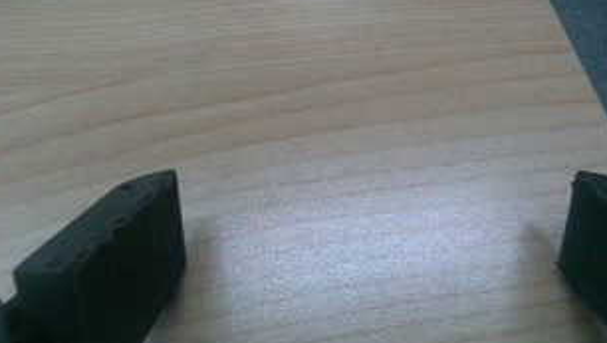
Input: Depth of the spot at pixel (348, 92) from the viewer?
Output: 0.125 m
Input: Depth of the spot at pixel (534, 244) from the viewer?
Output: 0.100 m
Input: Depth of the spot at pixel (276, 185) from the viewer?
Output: 0.112 m
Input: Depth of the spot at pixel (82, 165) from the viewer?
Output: 0.119 m
